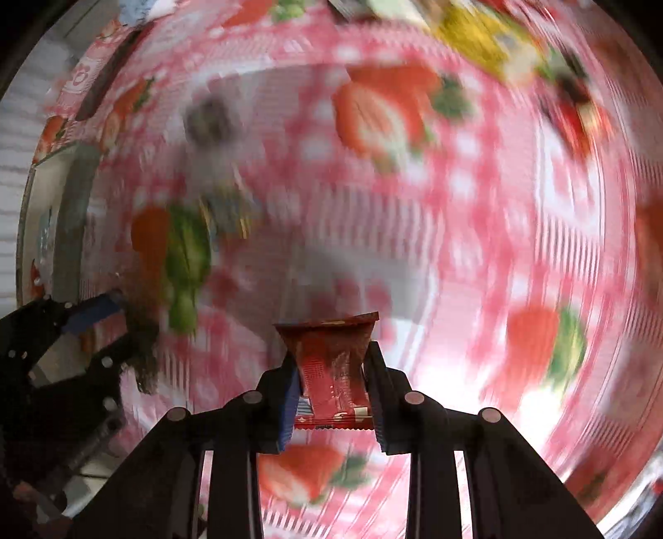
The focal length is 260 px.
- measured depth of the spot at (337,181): 10.1 cm.
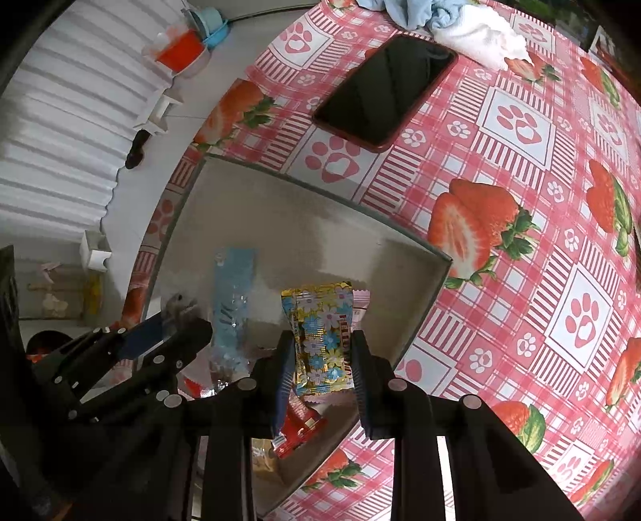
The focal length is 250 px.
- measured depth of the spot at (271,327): 18.1 cm.
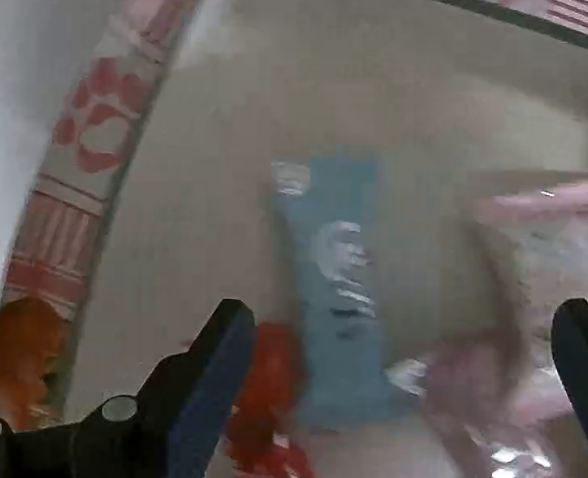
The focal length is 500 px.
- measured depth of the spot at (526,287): 14.9 cm.
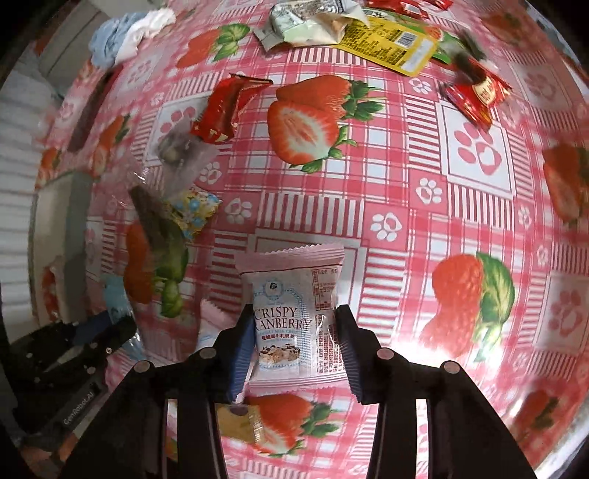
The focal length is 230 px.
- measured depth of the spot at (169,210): 14.7 cm.
